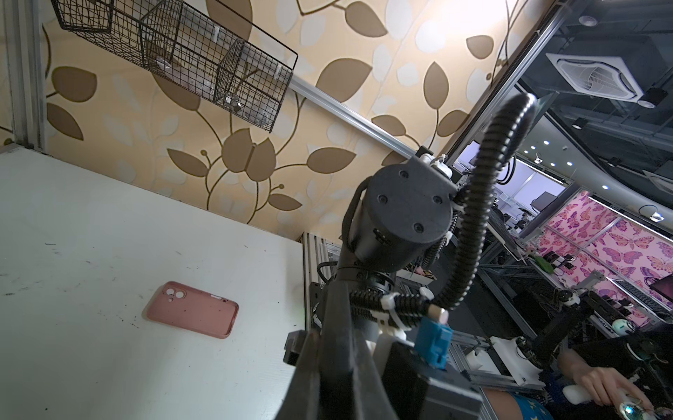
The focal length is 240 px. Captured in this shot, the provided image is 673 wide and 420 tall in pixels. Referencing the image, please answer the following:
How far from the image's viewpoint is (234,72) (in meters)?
0.545

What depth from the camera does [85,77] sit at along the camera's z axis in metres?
0.544

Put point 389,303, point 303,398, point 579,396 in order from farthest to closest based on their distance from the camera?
point 579,396, point 389,303, point 303,398

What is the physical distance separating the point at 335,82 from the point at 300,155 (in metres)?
0.212

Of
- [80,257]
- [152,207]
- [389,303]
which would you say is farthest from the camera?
[152,207]

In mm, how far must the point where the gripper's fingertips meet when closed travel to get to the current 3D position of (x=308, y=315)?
531

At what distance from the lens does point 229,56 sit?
20.79 inches

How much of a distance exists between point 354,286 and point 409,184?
0.291 ft

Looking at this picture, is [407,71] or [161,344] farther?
[407,71]

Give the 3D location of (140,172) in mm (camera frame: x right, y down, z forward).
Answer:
(-558, -100, 668)

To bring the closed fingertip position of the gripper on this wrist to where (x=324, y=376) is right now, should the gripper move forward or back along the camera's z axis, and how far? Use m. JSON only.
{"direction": "back", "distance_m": 0.028}

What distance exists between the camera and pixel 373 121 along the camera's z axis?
67.5 cm

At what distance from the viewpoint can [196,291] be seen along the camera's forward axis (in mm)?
485

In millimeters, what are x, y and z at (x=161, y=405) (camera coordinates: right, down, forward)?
(-256, 268, 343)

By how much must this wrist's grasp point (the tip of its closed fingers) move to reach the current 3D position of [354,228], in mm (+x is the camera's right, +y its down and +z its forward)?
(15, -37, 95)

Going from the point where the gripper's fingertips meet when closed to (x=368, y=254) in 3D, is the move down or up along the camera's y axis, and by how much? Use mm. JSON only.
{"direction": "up", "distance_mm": 20}

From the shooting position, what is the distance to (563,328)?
2.601 ft

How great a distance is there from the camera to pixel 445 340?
106 millimetres

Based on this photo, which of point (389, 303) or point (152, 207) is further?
point (152, 207)

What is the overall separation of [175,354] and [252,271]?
229mm

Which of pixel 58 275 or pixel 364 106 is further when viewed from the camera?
pixel 364 106

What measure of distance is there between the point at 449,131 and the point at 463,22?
0.256 meters

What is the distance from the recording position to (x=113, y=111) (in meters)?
0.585

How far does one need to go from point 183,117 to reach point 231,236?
0.318m

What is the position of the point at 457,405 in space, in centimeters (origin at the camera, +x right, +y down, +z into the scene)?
(4.7, 7.1, 9.1)

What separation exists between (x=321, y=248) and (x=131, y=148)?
60.9 cm

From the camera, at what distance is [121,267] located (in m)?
0.454
